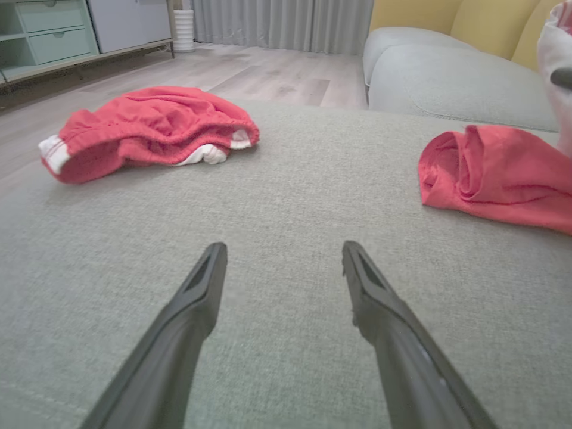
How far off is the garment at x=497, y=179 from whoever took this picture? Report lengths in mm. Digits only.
212
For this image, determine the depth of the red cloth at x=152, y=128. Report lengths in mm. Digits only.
274
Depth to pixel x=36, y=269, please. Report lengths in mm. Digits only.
182
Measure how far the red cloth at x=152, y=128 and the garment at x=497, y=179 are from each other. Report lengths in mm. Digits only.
291
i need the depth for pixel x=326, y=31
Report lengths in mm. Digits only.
3290
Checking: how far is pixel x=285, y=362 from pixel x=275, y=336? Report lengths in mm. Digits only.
14
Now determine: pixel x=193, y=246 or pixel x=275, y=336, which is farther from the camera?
pixel x=193, y=246
